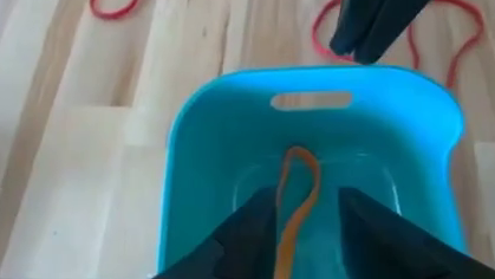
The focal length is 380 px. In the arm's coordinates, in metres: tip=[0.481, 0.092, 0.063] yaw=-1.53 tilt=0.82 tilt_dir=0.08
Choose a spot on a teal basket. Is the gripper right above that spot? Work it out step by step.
Teal basket: pixel (380, 141)
Going straight down, the gripper lands at: (306, 251)
Offset right in the picture ~ 0.036 m
Offset up in the picture ~ 0.047 m
Picture right, in the arm's axes = (cos(yaw), sin(yaw)) = (cos(-1.53), sin(-1.53)) = (0.041, -0.999)
Picture up, in the arm's axes = (-sin(yaw), cos(yaw)) = (0.999, 0.041)
Move = offset right * picture right + offset up * picture up = 0.036 * (0.041, -0.999) + 0.047 * (0.999, 0.041) = (0.048, -0.034) m
Goal = tip + move = (0.481, 0.092) + (0.048, -0.034) = (0.529, 0.058) m
Length of the move = sqrt(0.048**2 + (-0.034)**2) = 0.059 m
Lined up (within 0.02 m)? 0.059 >= 0.02, so no
